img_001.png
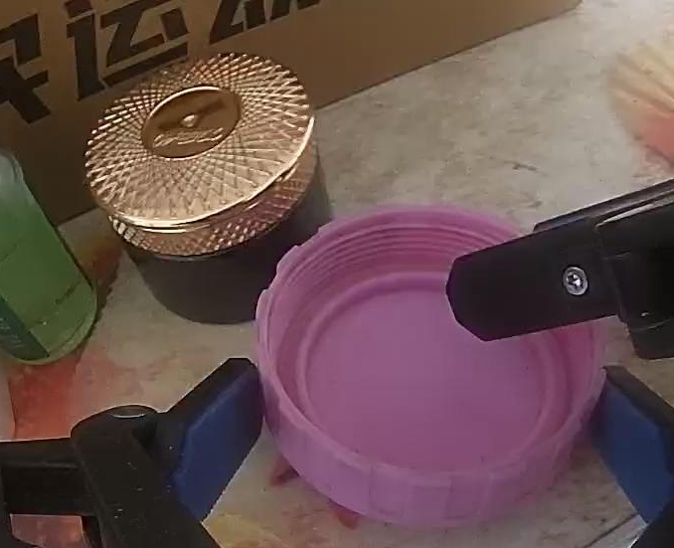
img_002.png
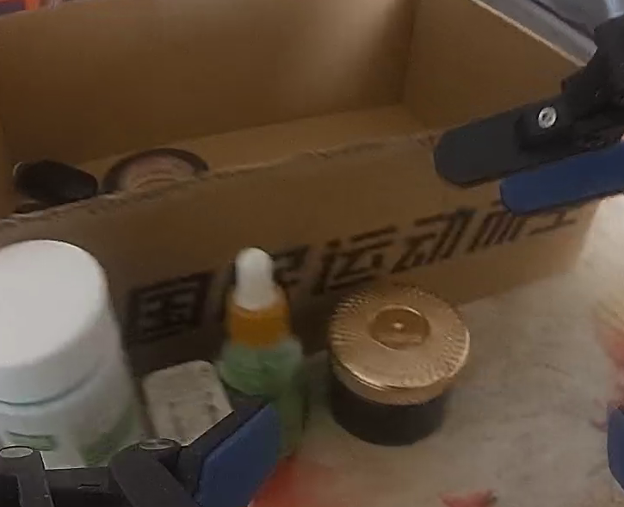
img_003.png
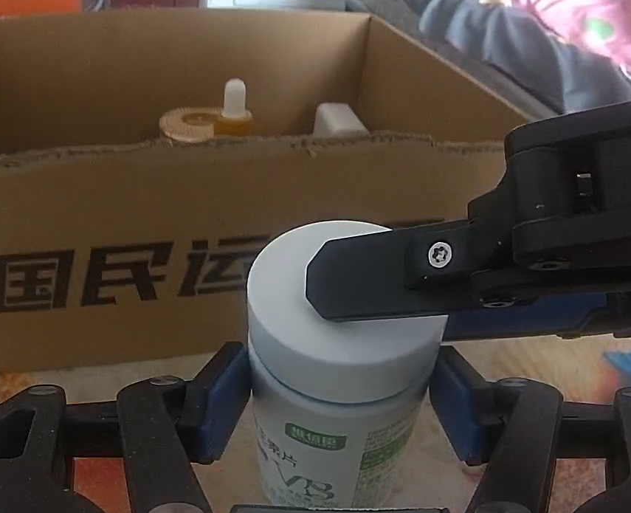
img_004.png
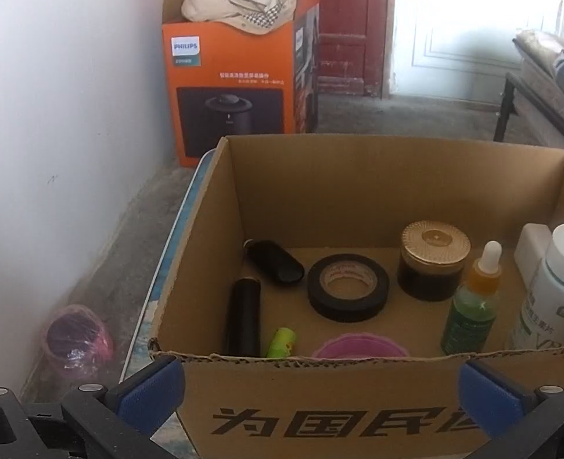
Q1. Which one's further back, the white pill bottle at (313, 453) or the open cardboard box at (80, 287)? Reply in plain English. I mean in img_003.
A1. From the camera's viewpoint, the farther of the white pill bottle at (313, 453) and the open cardboard box at (80, 287) is the open cardboard box.

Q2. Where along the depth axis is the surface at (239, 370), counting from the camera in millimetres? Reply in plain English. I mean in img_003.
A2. In camera coordinates, the surface at (239, 370) has a depth of 124 mm.

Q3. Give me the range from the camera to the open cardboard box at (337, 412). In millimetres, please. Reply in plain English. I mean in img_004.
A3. The open cardboard box at (337, 412) sits 186 mm from the camera.

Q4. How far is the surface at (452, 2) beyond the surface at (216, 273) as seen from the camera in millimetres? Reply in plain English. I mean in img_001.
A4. The range offset of the surface at (452, 2) beyond the surface at (216, 273) is 46 mm.

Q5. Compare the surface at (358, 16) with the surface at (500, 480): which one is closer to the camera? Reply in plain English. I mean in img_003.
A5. The surface at (358, 16) and the surface at (500, 480) differ in depth, and the closer of them is the surface at (500, 480).

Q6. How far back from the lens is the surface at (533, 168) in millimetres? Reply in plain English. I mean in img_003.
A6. From the lens, the surface at (533, 168) is about 67 mm away.

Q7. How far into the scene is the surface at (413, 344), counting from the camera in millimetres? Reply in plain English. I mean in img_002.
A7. In camera coordinates, the surface at (413, 344) has a depth of 240 mm.

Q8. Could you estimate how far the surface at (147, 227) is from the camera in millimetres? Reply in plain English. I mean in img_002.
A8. Measured from the camera, the surface at (147, 227) is 205 mm away.

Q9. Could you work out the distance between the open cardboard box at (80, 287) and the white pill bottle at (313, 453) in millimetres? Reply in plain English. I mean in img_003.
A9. The estimated distance from the white pill bottle at (313, 453) to the open cardboard box at (80, 287) is 121 mm.

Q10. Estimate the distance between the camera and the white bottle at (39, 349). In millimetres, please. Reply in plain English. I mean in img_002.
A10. The range from the camera to the white bottle at (39, 349) is 154 mm.

